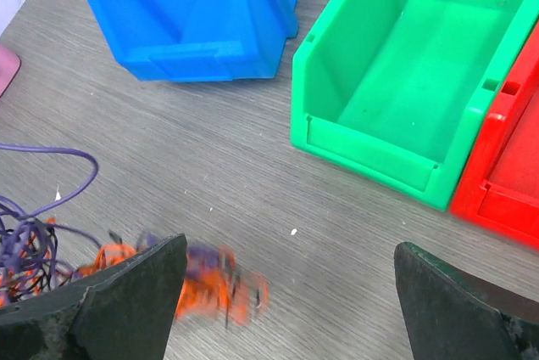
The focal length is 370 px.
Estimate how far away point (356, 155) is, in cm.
24.6
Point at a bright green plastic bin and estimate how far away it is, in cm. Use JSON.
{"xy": [404, 61], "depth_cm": 29.4}
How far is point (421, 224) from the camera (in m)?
0.25
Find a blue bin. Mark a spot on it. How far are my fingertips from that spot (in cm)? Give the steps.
Where the fingertips would meet: at (287, 246), depth ≈ 14.9 cm
Blue bin: at (186, 51), depth ≈ 30.9 cm
Forward = object depth − fingertip depth = 30.9 − 14.9 = 16.0 cm
Right of the fingertips ≈ -8.9 cm
Down from the fingertips ≈ -14.7 cm
Distance = √(forward² + right² + down²) = √(16.0² + (-8.9)² + (-14.7)²) = 23.5 cm
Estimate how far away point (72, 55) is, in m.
0.47
